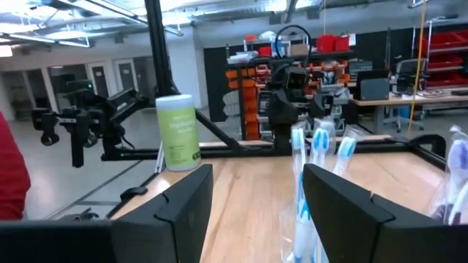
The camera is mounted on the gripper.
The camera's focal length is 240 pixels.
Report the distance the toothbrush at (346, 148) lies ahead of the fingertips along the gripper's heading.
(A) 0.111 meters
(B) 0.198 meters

(B)

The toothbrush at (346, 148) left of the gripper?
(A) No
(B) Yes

(A)

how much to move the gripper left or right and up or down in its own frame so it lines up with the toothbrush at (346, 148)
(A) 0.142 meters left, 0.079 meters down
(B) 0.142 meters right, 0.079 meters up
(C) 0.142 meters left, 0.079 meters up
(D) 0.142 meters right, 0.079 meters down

(D)

